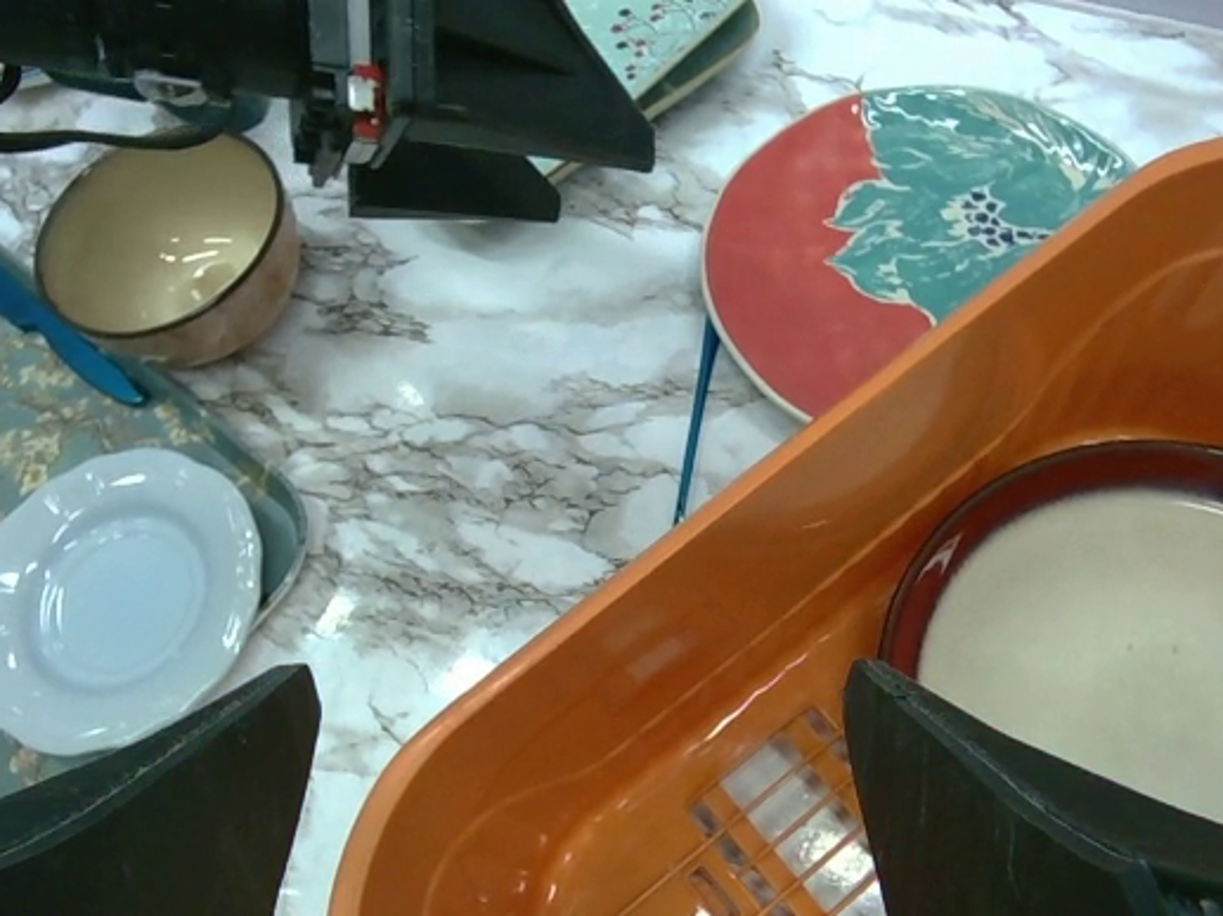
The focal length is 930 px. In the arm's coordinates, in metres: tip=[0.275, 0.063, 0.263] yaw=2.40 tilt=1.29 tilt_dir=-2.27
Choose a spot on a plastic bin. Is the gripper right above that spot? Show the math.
Plastic bin: pixel (604, 914)
Spot straight below the gripper: (680, 851)
Offset right in the picture ≈ -0.030 m
Offset up in the picture ≈ -0.022 m
Picture right, in the arm's axes = (cos(yaw), sin(yaw)) = (cos(2.40), sin(2.40)) = (-0.737, 0.675)
Picture up, in the arm's axes = (-sin(yaw), cos(yaw)) = (-0.675, -0.737)
Move = offset right · picture right + offset up · picture up = -0.030 · (-0.737, 0.675) + (-0.022) · (-0.675, -0.737) = (0.037, -0.004) m
Target = tip + move = (0.275, 0.063) + (0.037, -0.004) = (0.312, 0.059) m
Length of the move = √(0.037² + (-0.004)²) = 0.037 m
Lined up (within 0.02 m)? 0.037 ≥ 0.02, so no
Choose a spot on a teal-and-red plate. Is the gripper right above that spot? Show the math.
Teal-and-red plate: pixel (874, 216)
Spot straight below the gripper: (680, 851)
Offset right in the picture ≈ 0.108 m
Offset up in the picture ≈ 0.305 m
Picture right, in the arm's axes = (cos(yaw), sin(yaw)) = (cos(2.40), sin(2.40)) = (-0.737, 0.675)
Picture up, in the arm's axes = (-sin(yaw), cos(yaw)) = (-0.675, -0.737)
Move = offset right · picture right + offset up · picture up = 0.108 · (-0.737, 0.675) + 0.305 · (-0.675, -0.737) = (-0.285, -0.152) m
Target = tip + move = (0.275, 0.063) + (-0.285, -0.152) = (-0.010, -0.089) m
Length of the move = √((-0.285)² + (-0.152)²) = 0.323 m
Lined up (within 0.02 m)? 0.323 ≥ 0.02, so no
